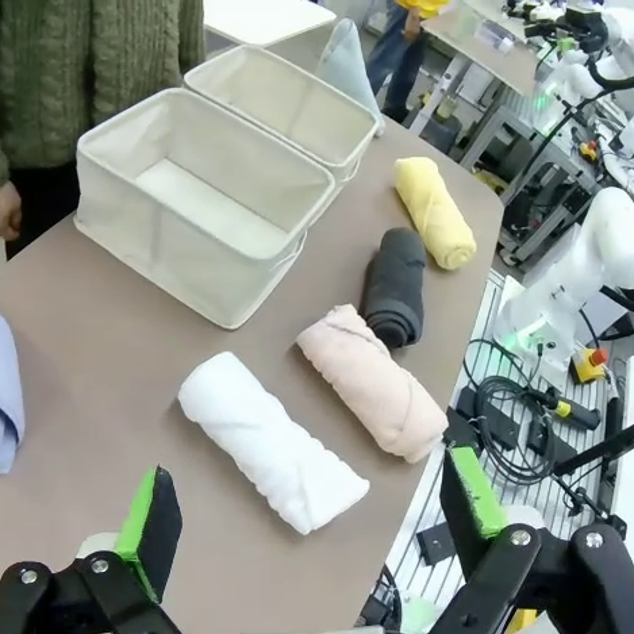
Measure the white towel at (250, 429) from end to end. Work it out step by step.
Actual size ≈ 20.7 cm
Endpoints: (191, 373), (338, 513)
Apparent size = sqrt((338 - 191)^2 + (513 - 373)^2) = 203 px
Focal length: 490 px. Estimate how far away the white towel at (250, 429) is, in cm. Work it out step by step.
Depth = focal length * actual size / apparent size = 490 * 20.7 / 203 = 50.0 cm
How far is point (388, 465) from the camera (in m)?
0.591
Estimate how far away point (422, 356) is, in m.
0.702
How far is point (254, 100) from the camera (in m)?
0.851
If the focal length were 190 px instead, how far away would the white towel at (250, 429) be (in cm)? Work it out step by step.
Depth = focal length * actual size / apparent size = 190 * 20.7 / 203 = 19.4 cm
